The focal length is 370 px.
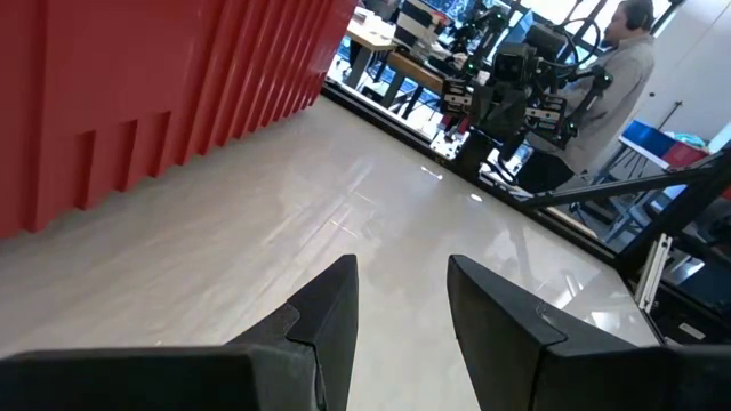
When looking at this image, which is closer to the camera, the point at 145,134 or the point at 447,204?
the point at 145,134

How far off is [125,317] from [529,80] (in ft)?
1.873

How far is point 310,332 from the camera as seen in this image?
6.2 cm

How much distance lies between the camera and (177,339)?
232 millimetres

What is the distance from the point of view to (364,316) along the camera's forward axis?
325mm

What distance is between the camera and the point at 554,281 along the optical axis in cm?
56.3

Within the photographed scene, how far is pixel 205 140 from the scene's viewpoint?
34.6 centimetres

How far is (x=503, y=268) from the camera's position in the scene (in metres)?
0.520

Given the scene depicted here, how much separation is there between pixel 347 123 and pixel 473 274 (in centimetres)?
64.7

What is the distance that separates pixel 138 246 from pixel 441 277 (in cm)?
30.4

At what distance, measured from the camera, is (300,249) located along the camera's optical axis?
35.5cm

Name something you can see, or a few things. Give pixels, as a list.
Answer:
- person (623, 57)

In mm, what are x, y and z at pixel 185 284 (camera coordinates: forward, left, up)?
(266, 132, -54)

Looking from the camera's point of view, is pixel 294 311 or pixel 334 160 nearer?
pixel 294 311

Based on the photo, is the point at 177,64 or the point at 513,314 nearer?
the point at 513,314

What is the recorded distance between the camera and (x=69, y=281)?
230 millimetres

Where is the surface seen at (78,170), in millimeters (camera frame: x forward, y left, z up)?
(219, 174, 23)

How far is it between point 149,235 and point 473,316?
0.917ft
